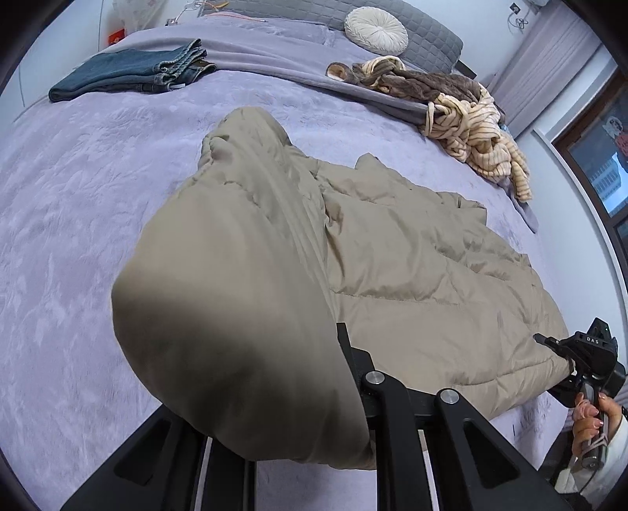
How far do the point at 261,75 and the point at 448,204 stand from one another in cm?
51.6

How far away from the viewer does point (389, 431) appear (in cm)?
5.0

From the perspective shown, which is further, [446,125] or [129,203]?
[446,125]

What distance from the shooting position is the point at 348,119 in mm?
444

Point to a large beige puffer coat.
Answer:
(412, 251)

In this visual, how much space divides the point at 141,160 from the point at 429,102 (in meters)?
0.673

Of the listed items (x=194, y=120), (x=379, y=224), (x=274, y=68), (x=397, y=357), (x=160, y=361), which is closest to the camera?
(x=160, y=361)

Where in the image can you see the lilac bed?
(79,219)

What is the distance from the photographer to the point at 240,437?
0.047 m

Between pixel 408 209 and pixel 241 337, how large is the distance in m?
0.260

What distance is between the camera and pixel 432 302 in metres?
0.214

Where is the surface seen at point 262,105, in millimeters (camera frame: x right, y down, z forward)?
(-97, -299, 367)

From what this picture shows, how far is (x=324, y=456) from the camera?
58mm

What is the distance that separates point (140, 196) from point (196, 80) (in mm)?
372

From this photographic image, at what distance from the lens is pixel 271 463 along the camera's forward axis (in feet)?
0.462

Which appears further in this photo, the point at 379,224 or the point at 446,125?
the point at 446,125

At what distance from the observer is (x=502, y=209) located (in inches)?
22.49

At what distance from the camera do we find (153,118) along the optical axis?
0.840 feet

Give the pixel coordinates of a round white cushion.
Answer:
(376,31)

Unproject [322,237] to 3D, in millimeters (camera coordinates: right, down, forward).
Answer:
(5, -25, 189)
